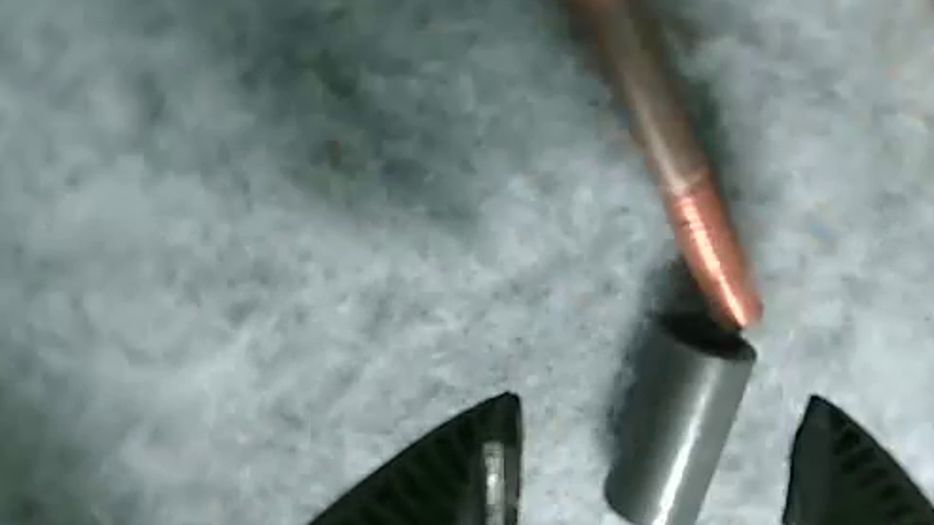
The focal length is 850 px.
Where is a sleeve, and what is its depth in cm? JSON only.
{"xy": [679, 421], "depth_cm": 14.6}
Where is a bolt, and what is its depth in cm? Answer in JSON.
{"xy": [631, 71], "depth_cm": 13.4}
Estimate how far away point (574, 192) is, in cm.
14.2
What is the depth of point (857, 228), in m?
0.152
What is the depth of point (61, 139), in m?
0.128
